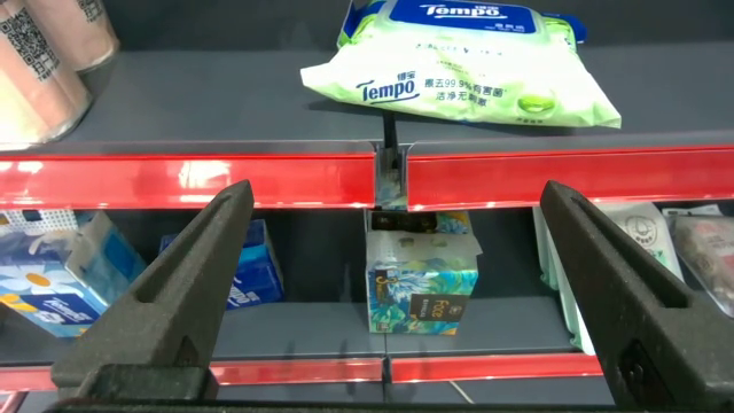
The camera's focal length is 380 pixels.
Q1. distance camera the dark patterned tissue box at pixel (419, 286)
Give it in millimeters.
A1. It's roughly 482 millimeters from the lens.

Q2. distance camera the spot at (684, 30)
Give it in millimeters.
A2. It's roughly 362 millimeters from the lens.

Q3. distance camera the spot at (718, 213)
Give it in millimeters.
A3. It's roughly 673 millimeters from the lens.

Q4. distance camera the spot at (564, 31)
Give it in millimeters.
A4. It's roughly 258 millimeters from the lens.

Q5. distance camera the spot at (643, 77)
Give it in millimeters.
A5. It's roughly 311 millimeters from the lens.

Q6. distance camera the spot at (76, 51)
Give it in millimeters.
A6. It's roughly 311 millimeters from the lens.

